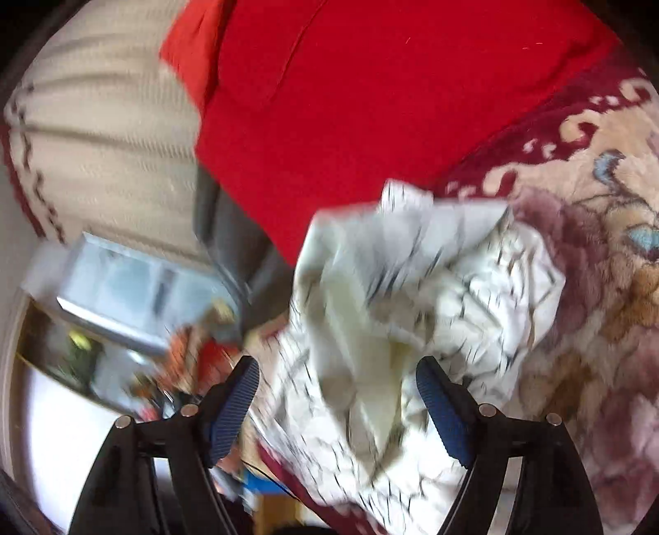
Input: The point at (x=218, y=283) closer than the point at (x=500, y=126)?
Output: no
Input: the point at (x=215, y=306) or the point at (x=424, y=121) nearer to camera
Reply in plain English.
Output: The point at (x=424, y=121) is the nearer one.
Input: Please compare the point at (x=242, y=340) and the point at (x=372, y=81) and say which is nearer to the camera. Reply in plain English.
Output: Looks like the point at (x=372, y=81).
